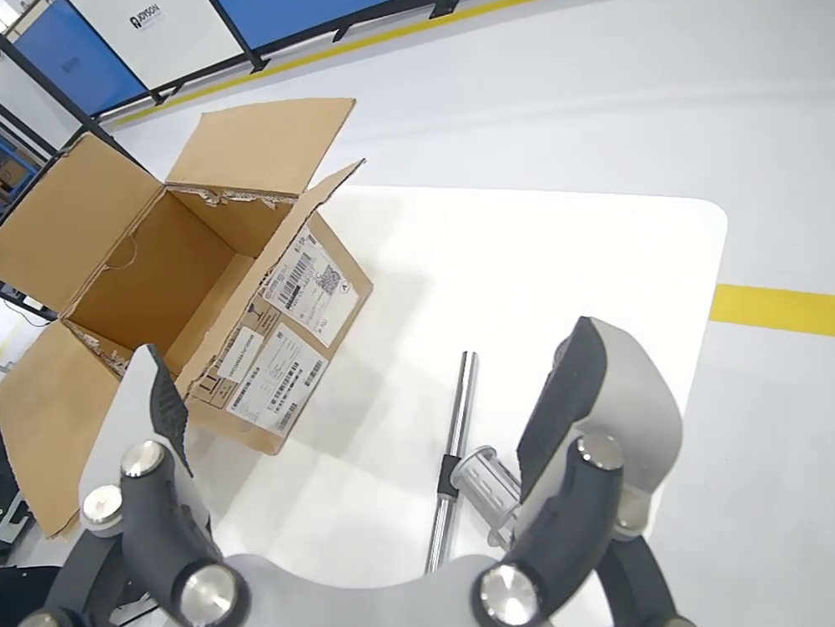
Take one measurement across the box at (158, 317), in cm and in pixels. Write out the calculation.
Physical span ≈ 39.7 cm
Edge pixels: (35, 342), (366, 277)
Apparent span = √((366 - 35)² + (342 - 277)²) = 337 px
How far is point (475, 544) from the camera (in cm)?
32.0
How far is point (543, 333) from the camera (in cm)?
37.9
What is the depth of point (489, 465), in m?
0.31
